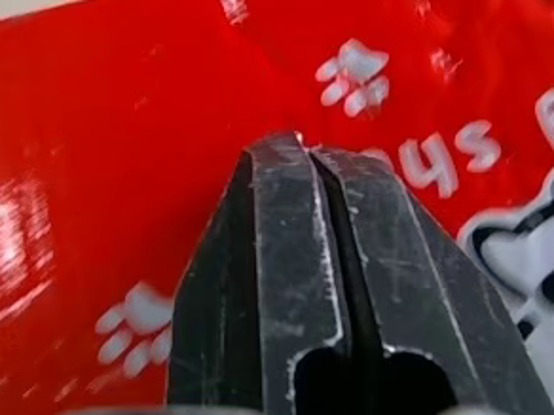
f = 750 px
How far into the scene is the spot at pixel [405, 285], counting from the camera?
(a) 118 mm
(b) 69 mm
(b) 69 mm
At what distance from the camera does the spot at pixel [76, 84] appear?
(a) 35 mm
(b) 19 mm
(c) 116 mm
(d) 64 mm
(c) 116 mm
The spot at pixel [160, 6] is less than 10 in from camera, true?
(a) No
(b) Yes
(b) Yes
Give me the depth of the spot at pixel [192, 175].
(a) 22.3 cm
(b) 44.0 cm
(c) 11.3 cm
(c) 11.3 cm
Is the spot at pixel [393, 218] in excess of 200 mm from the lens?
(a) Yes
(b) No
(b) No
